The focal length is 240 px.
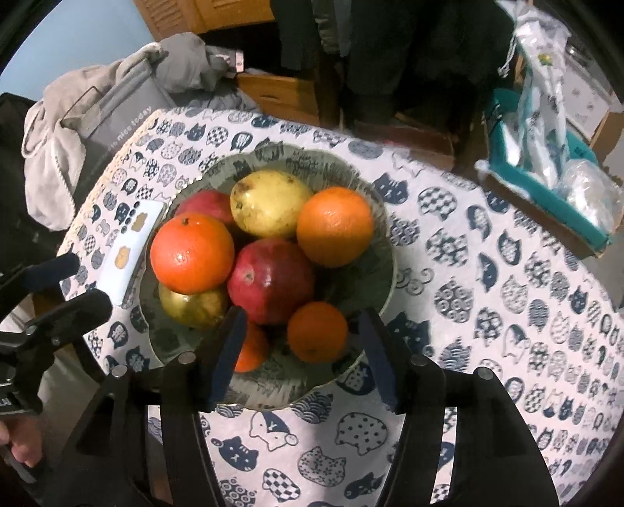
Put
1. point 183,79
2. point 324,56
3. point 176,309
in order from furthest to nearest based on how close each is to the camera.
point 183,79
point 324,56
point 176,309

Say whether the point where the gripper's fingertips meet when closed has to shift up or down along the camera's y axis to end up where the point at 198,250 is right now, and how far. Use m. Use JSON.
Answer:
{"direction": "up", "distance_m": 0.037}

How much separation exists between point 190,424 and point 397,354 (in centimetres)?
7.2

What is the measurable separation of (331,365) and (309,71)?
72.2 cm

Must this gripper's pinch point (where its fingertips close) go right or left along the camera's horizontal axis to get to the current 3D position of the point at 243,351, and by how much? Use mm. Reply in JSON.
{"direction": "left", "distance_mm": 46}

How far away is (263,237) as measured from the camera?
0.193 m

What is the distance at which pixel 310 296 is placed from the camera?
184 millimetres

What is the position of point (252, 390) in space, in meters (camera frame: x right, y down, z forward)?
(-0.046, 0.129, 0.195)

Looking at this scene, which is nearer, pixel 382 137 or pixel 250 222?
pixel 250 222

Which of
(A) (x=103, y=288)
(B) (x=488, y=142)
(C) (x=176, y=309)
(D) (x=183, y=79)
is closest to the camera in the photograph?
(C) (x=176, y=309)

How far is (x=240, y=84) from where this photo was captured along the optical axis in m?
0.688

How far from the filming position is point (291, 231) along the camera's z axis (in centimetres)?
19.5

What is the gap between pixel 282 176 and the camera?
19.1 centimetres

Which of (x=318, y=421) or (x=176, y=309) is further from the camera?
(x=176, y=309)

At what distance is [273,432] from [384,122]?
0.747 meters

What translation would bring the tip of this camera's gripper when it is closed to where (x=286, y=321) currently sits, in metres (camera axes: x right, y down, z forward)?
(-0.013, 0.016, 0.050)

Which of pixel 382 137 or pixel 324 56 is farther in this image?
pixel 382 137

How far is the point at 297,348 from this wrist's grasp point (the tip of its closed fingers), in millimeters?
41

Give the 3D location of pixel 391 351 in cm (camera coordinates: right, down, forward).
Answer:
(3.3, 3.7, 7.9)

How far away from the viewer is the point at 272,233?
0.625ft

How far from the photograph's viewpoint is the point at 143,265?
0.275 meters

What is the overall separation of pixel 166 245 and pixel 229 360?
0.100 m

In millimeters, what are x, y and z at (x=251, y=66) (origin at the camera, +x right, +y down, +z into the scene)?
(-182, -673, 670)

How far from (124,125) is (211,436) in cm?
55.9

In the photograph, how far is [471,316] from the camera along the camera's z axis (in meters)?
0.164

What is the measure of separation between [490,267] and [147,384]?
26.8 centimetres

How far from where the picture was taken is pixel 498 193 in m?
0.294
